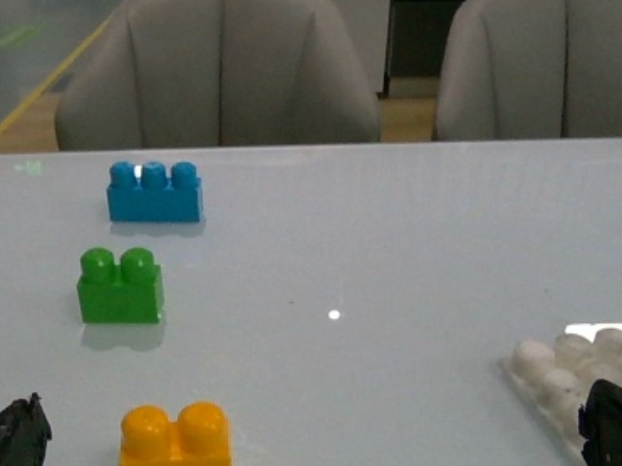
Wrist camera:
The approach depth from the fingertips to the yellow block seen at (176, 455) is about 189 millimetres.
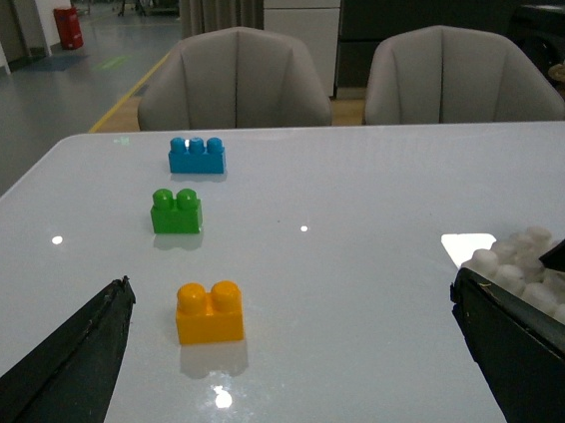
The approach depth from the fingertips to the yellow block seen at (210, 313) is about 188 millimetres.
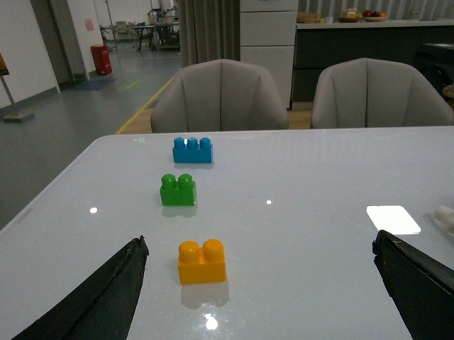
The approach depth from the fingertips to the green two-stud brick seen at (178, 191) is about 369 millimetres.
